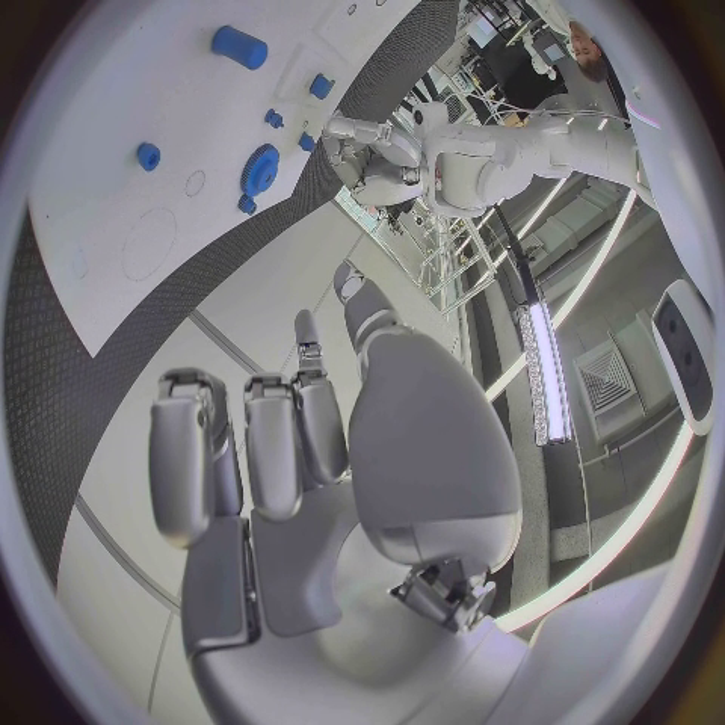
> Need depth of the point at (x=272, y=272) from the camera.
1.073 m
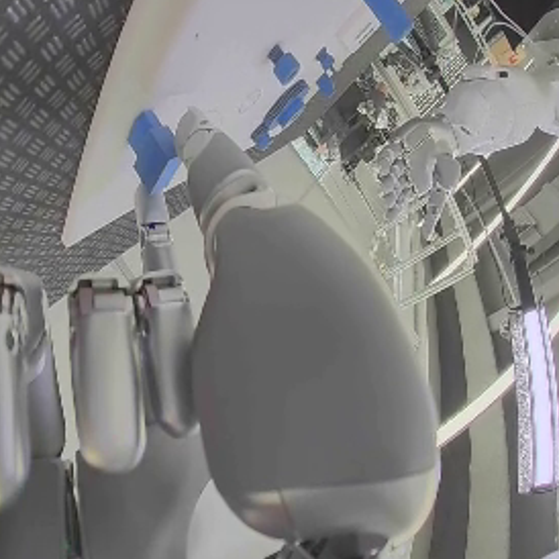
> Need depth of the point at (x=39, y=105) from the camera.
0.060 m
